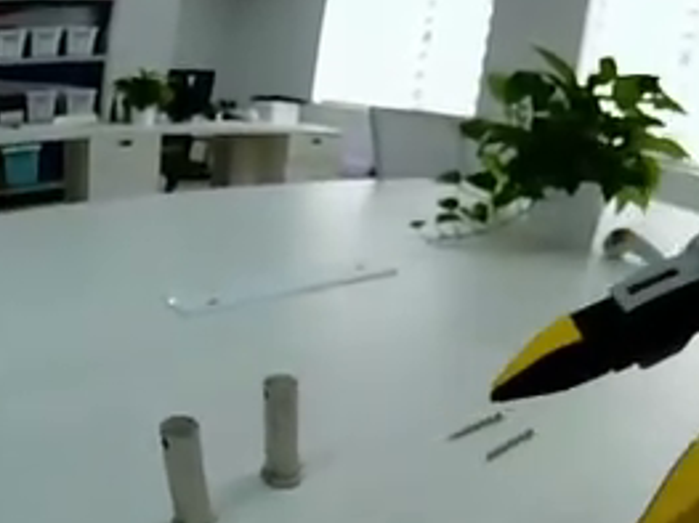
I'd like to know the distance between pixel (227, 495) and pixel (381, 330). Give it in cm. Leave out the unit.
27.0
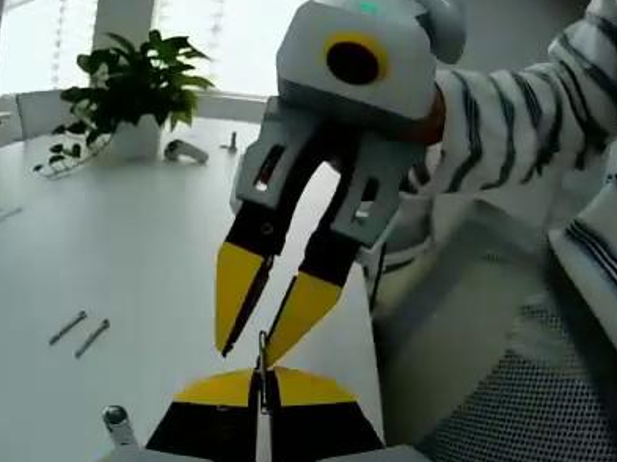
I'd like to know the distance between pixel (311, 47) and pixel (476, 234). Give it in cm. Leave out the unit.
22.6
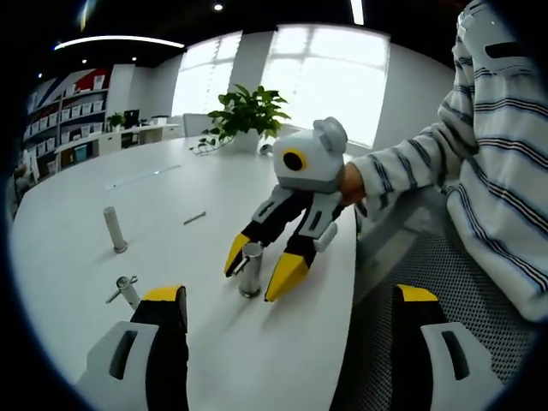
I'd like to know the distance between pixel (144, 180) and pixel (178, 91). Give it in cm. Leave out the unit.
418.8
